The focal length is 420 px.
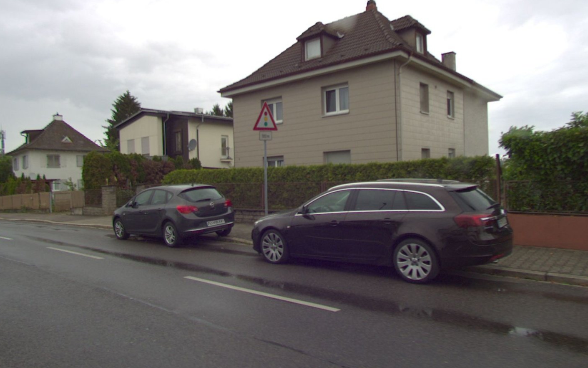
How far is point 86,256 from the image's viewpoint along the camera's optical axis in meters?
21.1

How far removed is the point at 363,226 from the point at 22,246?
953 cm

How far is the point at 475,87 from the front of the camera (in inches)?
905

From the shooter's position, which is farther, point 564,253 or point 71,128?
point 71,128

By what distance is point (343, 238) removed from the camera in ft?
22.7

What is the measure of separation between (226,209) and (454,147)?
14.9 meters

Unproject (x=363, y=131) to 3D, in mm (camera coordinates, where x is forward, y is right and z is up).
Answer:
(17474, 2893, 2116)

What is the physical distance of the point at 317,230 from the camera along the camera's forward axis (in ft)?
23.8

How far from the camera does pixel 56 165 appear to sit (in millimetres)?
45401

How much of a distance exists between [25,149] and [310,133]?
37.5 meters

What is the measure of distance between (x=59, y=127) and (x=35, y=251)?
146ft

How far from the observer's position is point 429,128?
19.1m

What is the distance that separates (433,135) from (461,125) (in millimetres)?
4052

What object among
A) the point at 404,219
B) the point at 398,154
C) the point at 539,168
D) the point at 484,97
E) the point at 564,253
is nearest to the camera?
the point at 404,219

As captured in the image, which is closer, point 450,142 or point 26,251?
point 26,251

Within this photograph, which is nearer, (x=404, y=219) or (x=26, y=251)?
(x=404, y=219)

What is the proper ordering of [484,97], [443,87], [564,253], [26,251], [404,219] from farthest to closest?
[484,97]
[443,87]
[26,251]
[564,253]
[404,219]

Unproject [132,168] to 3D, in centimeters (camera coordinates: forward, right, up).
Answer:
(2251, -885, 80)

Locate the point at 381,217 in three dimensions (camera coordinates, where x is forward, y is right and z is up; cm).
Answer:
(654, 136, -50)

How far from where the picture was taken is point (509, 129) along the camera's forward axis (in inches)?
341

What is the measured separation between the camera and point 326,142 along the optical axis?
735 inches

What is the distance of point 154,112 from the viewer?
33838 millimetres

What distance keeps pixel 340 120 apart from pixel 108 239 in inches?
415
